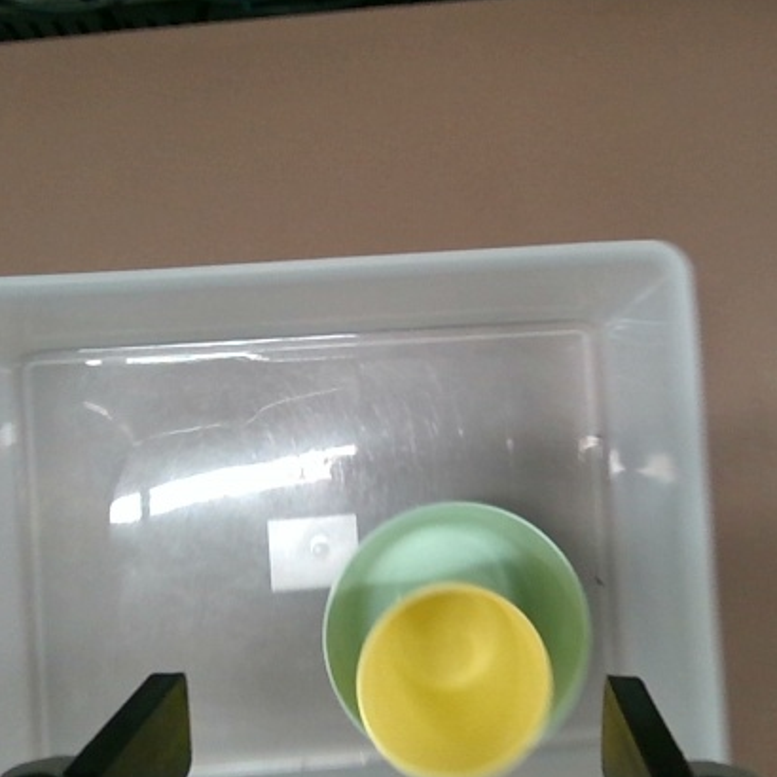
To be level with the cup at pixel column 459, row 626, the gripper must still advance 17cm.
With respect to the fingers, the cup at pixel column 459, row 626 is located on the right.
